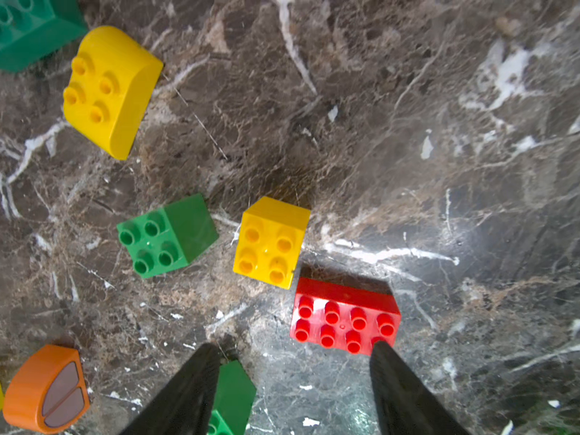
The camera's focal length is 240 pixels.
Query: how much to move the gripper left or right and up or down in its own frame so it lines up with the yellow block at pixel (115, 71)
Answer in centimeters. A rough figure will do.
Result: 10 centimeters to the left, 9 centimeters up
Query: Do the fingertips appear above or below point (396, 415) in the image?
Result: above
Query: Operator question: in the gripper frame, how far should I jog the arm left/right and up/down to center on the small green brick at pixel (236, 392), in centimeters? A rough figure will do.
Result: 4 centimeters to the left, 10 centimeters down
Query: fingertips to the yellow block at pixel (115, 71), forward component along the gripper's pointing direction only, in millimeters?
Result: 85 millimeters
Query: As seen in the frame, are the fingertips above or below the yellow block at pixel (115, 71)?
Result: below
